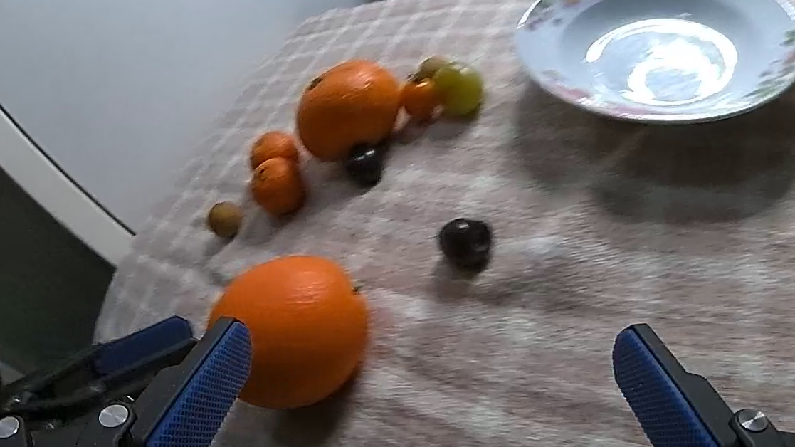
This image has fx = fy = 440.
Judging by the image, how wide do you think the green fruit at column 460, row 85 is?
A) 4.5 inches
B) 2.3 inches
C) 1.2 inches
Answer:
C
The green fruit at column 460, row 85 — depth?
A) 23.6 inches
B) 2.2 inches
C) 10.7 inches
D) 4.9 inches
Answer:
C
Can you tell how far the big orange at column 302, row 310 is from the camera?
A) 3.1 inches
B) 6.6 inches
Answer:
B
